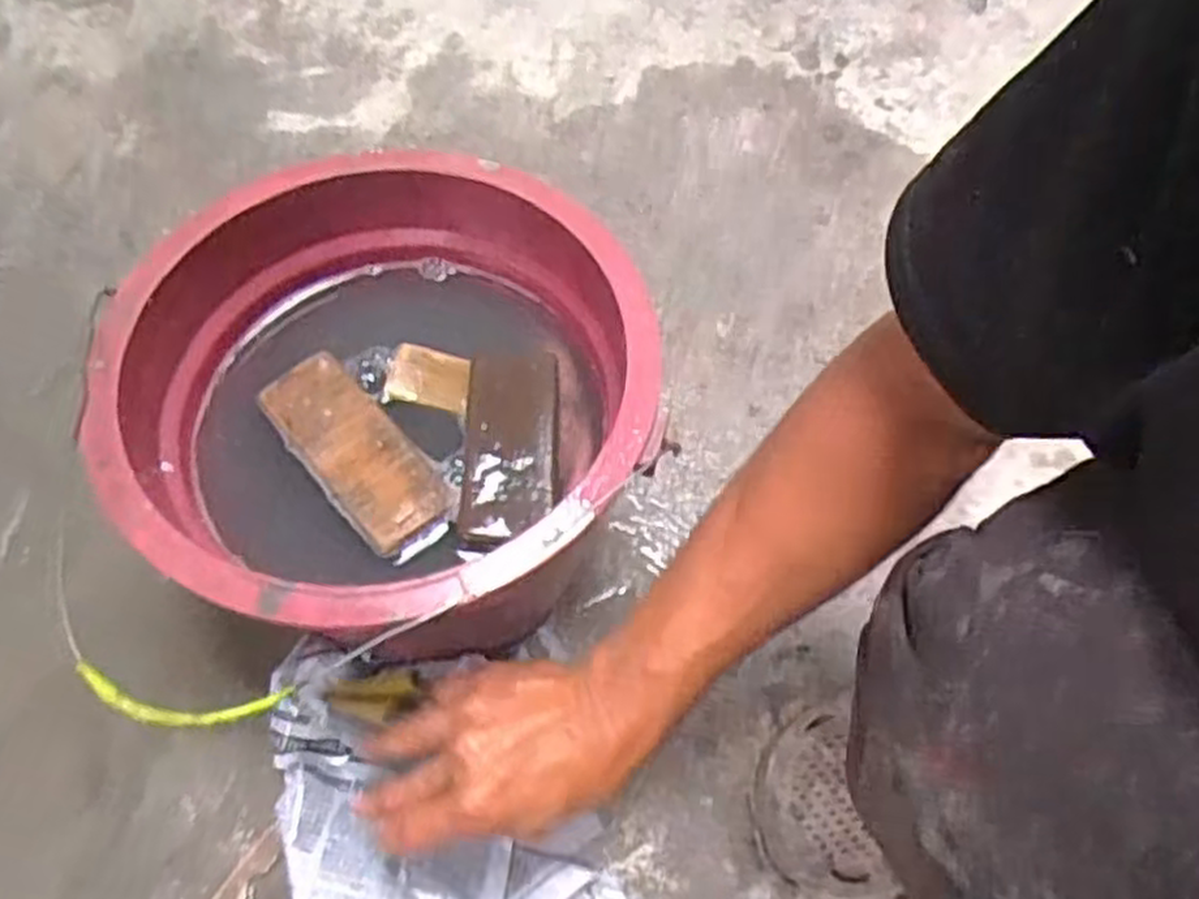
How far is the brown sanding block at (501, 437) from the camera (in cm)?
50.7
